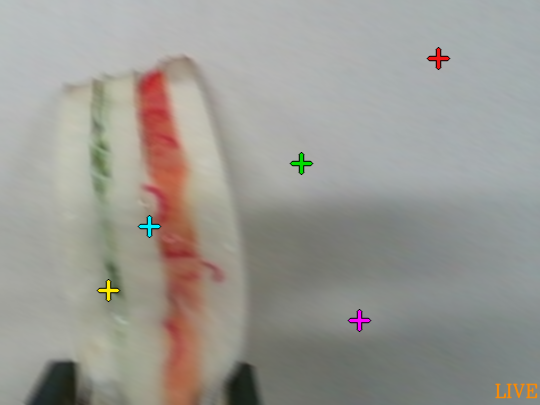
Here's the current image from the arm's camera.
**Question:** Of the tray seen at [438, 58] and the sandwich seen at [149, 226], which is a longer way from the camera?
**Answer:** tray

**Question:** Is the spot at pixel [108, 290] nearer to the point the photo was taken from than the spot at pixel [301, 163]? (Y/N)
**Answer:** Y

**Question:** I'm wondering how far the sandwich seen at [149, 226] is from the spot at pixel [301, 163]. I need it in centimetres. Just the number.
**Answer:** 7.9

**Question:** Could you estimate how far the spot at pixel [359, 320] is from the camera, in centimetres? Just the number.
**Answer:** 23.2

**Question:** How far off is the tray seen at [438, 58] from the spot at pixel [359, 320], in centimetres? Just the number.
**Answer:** 10.2

